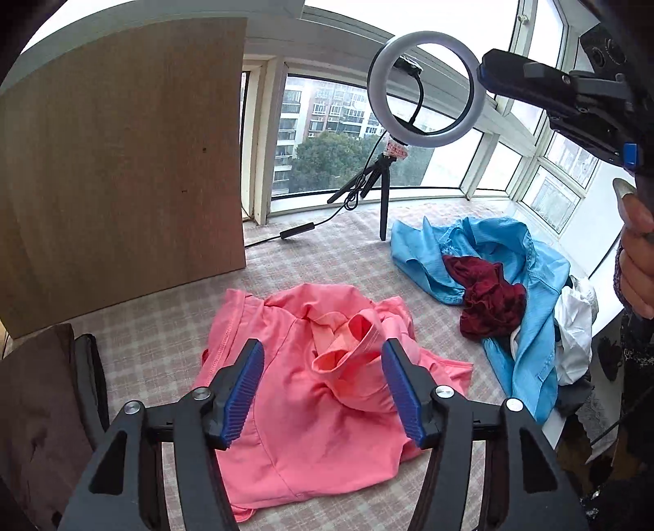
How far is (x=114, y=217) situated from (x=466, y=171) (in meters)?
1.12

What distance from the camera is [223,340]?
0.26 metres

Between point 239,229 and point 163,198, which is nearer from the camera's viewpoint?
point 163,198

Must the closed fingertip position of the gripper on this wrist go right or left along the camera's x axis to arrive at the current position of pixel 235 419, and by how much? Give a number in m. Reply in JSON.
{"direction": "left", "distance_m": 0.030}

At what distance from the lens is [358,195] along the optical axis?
1.678 ft

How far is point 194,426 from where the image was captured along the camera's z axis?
0.189ft

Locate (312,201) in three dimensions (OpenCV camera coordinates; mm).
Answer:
(-27, -172, 560)

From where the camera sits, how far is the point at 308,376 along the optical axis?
0.855ft

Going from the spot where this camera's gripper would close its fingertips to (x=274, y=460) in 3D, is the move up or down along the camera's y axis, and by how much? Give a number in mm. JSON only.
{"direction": "down", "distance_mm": 149}

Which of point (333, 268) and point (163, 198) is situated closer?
point (163, 198)

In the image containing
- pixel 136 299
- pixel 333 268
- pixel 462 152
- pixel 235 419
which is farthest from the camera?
pixel 462 152

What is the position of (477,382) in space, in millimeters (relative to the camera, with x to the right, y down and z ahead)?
(241, 166, 319)

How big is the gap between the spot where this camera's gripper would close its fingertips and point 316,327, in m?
0.18

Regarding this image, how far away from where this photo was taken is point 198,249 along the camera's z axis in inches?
12.93

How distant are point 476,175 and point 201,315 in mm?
1058

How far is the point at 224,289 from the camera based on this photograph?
35.6 cm

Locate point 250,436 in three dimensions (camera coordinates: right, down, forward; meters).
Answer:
(-0.074, 0.161, 0.212)

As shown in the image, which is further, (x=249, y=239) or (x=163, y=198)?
(x=249, y=239)

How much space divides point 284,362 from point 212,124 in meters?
0.28

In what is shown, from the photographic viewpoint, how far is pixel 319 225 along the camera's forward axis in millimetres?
518

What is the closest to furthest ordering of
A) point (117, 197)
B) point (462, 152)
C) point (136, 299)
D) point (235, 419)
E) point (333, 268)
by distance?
point (235, 419) → point (117, 197) → point (136, 299) → point (333, 268) → point (462, 152)

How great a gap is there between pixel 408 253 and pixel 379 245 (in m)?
0.07

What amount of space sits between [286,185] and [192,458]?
541 mm

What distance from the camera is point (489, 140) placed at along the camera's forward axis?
723 mm

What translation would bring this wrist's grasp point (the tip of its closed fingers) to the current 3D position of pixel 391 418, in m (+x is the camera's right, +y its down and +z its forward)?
(0.074, 0.119, 0.107)

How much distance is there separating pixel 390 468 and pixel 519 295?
1.215 feet

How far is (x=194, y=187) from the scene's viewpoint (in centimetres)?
26.8
